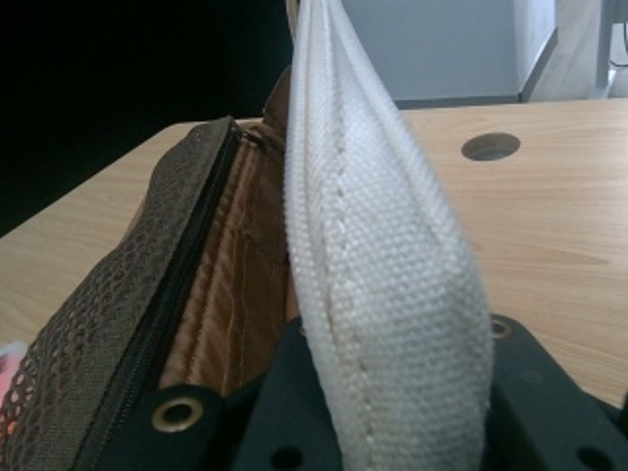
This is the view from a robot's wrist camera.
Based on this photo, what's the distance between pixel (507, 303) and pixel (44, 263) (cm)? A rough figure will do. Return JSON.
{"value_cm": 46}
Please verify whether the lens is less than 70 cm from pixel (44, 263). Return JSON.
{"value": true}
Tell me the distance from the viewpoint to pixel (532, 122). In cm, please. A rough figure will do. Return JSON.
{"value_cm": 37}
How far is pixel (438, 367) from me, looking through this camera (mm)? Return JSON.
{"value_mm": 58}
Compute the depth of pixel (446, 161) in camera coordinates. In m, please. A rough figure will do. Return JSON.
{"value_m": 0.37}
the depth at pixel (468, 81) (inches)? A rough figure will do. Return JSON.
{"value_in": 69}
